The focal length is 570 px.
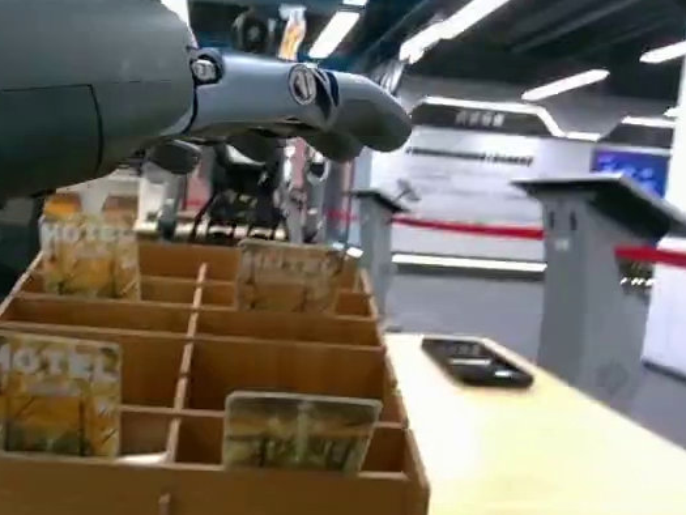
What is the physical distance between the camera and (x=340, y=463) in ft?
0.639

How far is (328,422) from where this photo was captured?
0.182 metres

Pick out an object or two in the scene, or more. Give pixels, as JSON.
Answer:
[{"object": "box", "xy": [169, 497]}]

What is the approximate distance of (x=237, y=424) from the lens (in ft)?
0.584

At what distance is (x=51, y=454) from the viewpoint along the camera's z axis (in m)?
0.195
